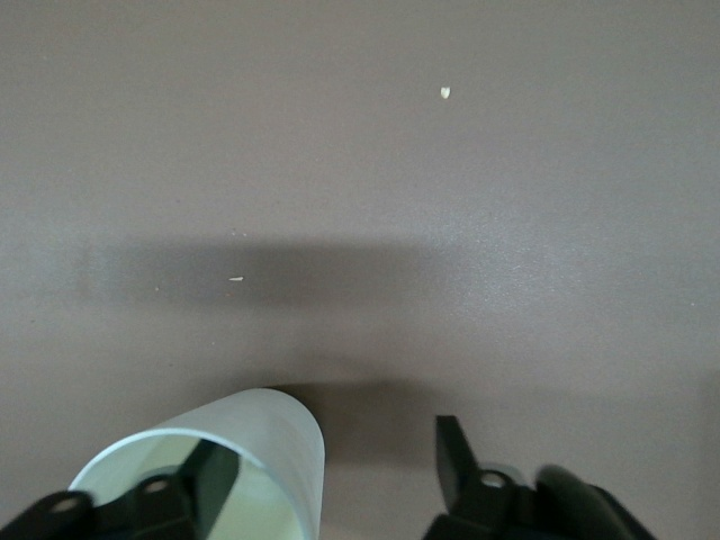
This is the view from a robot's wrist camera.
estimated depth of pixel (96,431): 206mm.
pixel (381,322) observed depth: 196mm.
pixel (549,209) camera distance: 191mm.
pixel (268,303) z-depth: 200mm.
